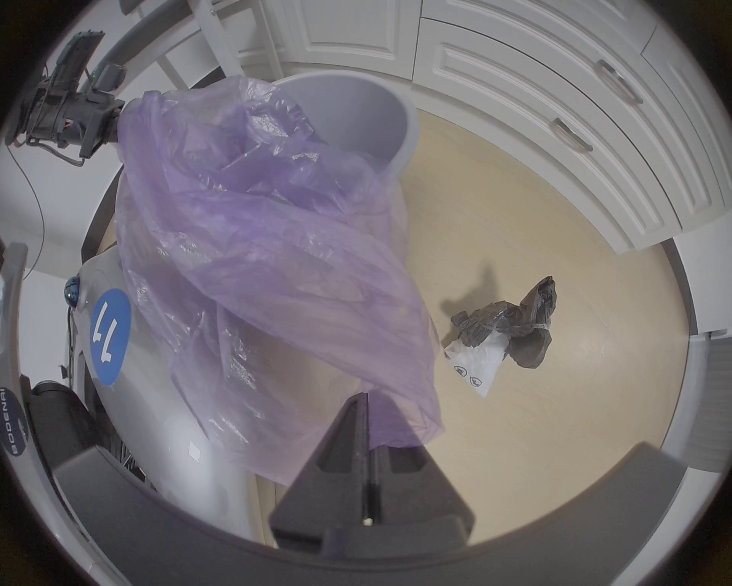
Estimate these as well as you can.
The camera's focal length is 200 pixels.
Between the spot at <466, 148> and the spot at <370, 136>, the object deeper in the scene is the spot at <466, 148>.
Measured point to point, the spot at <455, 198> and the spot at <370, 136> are 250 millimetres apart.
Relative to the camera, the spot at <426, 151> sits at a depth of 400 millimetres.
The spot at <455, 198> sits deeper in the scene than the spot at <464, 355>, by 96 millimetres.
